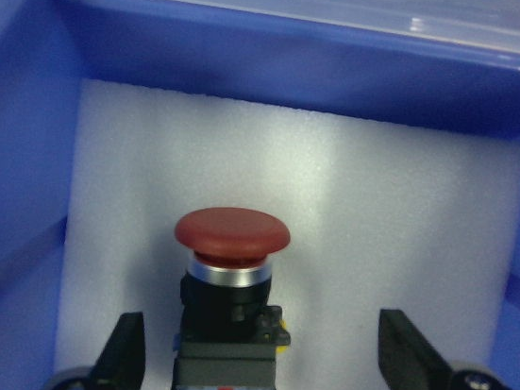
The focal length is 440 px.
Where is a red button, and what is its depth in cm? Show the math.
Location: (226, 236)
Opposite edges: (176, 237), (289, 237)
Size in pixels = 289 - 176 = 113 px
Real size ≈ 3.8 cm
Depth = focal length × real size / size in pixels = 440 × 3.8 / 113 = 14.8 cm
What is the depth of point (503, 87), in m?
0.139
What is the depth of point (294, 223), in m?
0.171
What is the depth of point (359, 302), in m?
0.175
